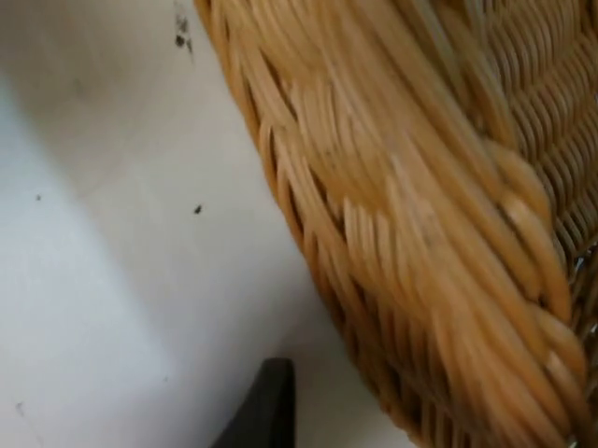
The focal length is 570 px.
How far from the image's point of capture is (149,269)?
0.385ft

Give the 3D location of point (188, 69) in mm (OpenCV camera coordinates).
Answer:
(-25, -35, 124)

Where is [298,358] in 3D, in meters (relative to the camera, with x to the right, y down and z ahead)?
(-0.001, 0.031, 0.141)

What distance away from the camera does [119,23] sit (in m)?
0.12

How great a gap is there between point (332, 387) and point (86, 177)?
82 millimetres

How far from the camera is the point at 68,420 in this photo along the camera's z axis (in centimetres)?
10.7

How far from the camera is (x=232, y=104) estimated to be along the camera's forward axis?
0.13 meters

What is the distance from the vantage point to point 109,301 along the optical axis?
0.368 feet

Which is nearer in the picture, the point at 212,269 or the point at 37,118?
the point at 37,118

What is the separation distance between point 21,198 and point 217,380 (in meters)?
0.06

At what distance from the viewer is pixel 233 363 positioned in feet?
0.42

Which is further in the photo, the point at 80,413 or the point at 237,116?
the point at 237,116

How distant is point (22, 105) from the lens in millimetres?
104

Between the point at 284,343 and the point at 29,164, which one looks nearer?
the point at 29,164

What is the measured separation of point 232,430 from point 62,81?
7.1 centimetres

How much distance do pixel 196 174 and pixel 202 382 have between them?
0.148 ft

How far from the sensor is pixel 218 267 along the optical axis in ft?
0.42

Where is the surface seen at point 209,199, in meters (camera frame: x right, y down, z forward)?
(-0.020, -0.008, 0.126)

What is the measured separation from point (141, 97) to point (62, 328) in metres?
0.05

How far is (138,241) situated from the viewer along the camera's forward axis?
0.381ft
